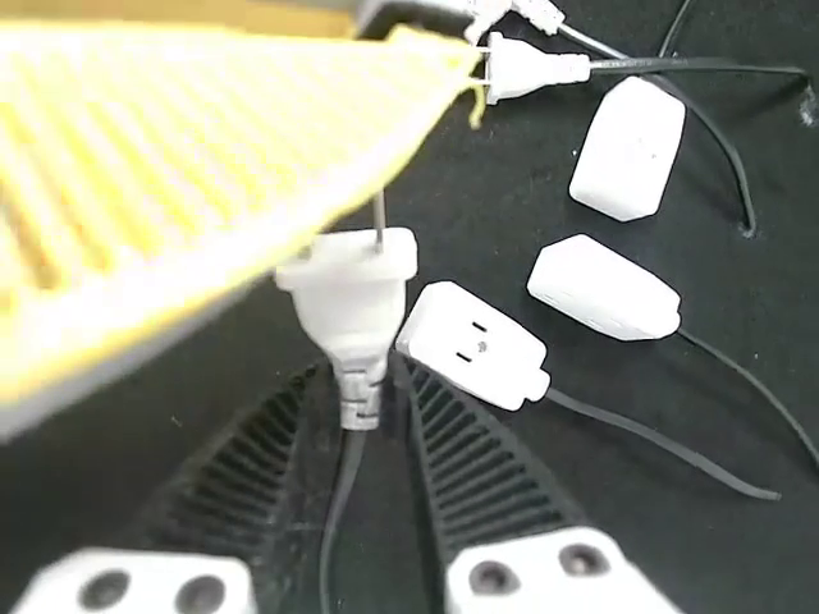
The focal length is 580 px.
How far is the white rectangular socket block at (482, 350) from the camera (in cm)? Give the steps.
Actual span ≈ 5.8 cm
Endpoints: (414, 309), (546, 389)
Span in the image = √((546 - 414)² + (389 - 309)²) = 154 px
Depth = focal length × actual span / span in the image = 580 × 5.8 / 154 = 21.8 cm
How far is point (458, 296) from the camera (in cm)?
20.3
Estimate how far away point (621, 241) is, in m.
0.240
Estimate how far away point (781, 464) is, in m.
0.254
